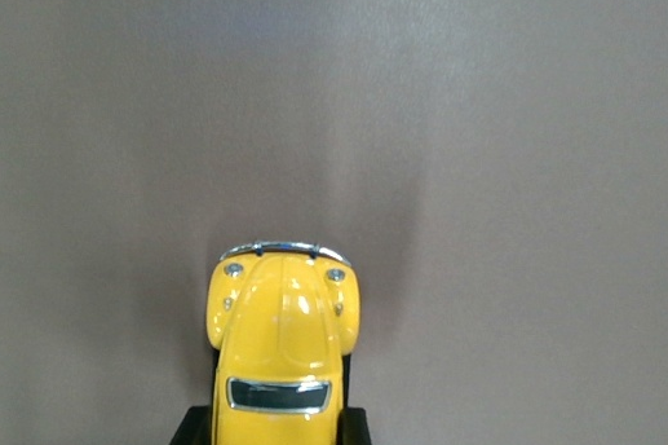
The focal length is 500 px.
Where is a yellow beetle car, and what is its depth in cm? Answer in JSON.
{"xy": [284, 300], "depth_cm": 14.0}
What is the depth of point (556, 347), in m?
0.171
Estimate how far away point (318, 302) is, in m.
0.141
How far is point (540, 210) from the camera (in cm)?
16.5
